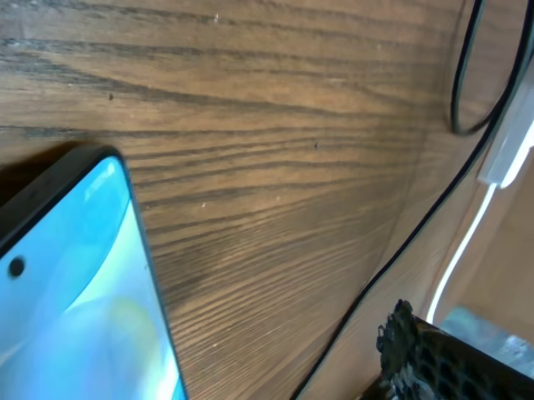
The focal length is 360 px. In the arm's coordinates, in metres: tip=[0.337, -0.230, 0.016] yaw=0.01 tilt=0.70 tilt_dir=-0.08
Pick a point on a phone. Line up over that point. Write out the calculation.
Phone: at (38, 328)
Going straight down, the gripper lands at: (151, 266)
Offset right in the image ≈ -0.038 m
Offset up in the image ≈ 0.017 m, after correcting for the viewing angle (in raw pixels, the point is below the landing spot)
Image right, in the arm's axes = (cos(yaw), sin(yaw)) = (cos(0.01), sin(0.01)) = (1.000, 0.010)
Image up, in the arm's axes = (-sin(yaw), cos(yaw)) = (-0.010, 1.000)
Move = offset right · image right + offset up · image up = -0.038 · (1.000, 0.010) + 0.017 · (-0.010, 1.000) = (-0.038, 0.017) m
Target = tip + move = (0.337, -0.230) + (-0.038, 0.017) = (0.299, -0.213) m
Distance to move = √((-0.038)² + 0.017²) = 0.042 m
Lined up before moving (within 0.02 m)? 0.042 ≥ 0.02, so no
